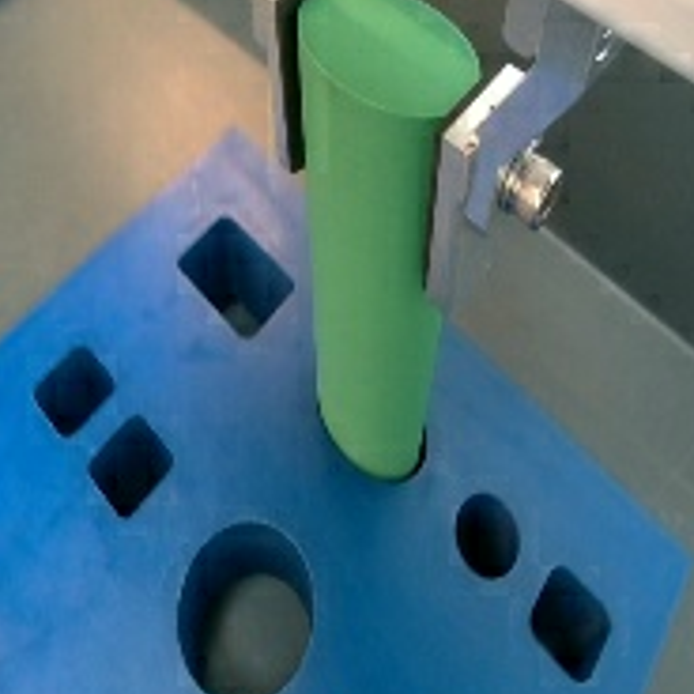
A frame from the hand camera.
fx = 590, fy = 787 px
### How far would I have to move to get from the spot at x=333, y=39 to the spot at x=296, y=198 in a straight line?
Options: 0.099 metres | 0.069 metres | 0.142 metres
0.142 metres

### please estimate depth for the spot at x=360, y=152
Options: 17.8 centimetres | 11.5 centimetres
11.5 centimetres

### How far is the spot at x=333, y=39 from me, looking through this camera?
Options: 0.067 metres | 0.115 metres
0.115 metres

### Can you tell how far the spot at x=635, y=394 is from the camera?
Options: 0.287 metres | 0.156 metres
0.287 metres

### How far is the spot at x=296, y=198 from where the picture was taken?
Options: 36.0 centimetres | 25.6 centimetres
25.6 centimetres

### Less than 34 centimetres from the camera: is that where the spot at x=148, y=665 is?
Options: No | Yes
Yes

